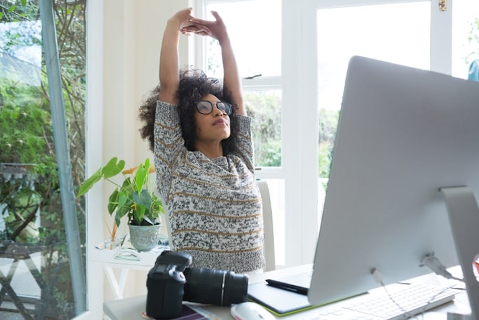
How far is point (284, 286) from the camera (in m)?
0.934
